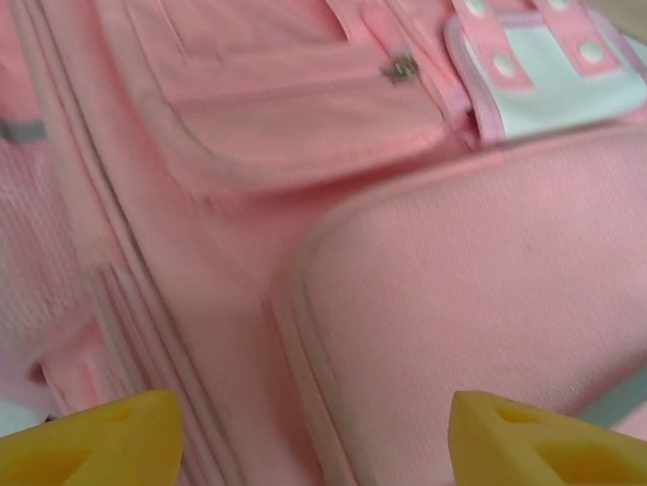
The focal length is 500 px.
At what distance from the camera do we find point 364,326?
14.5 cm

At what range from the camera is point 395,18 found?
216mm

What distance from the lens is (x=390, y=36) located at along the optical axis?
208 millimetres

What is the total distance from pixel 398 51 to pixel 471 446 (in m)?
0.16

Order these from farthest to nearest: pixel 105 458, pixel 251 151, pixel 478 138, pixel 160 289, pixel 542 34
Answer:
pixel 542 34 → pixel 478 138 → pixel 251 151 → pixel 160 289 → pixel 105 458

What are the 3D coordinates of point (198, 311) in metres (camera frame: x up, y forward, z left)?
(-0.019, 0.136, 0.034)

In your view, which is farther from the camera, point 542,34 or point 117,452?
point 542,34

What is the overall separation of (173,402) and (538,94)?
203 millimetres

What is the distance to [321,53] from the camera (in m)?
0.19

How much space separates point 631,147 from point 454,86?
86mm

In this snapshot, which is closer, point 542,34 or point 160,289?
point 160,289

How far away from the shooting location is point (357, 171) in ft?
0.56

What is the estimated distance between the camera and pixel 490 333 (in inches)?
6.29

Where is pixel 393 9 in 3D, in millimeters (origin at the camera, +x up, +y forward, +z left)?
(102, 218, -31)

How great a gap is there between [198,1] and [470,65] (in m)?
0.12

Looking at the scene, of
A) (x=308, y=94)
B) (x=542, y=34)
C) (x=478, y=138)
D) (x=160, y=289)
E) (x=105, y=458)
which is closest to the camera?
(x=105, y=458)

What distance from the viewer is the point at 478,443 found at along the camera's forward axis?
0.267 feet

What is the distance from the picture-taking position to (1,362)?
19.4 cm

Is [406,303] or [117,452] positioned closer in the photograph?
[117,452]

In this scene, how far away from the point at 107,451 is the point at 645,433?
0.515 feet

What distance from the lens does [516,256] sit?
0.18 m

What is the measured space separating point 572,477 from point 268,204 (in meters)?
0.11

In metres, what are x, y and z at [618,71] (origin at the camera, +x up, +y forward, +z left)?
(0.085, 0.249, -0.146)
